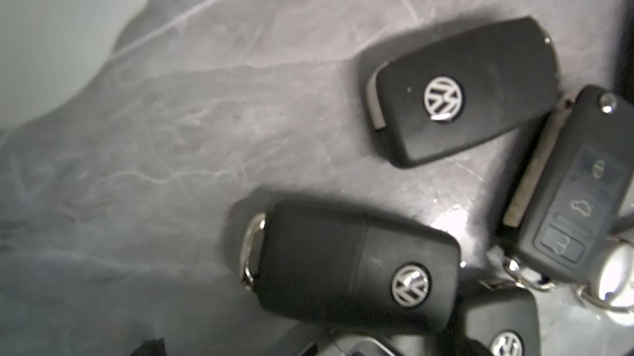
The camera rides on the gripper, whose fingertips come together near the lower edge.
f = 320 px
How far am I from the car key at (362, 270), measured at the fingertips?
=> Approximately 0.03m
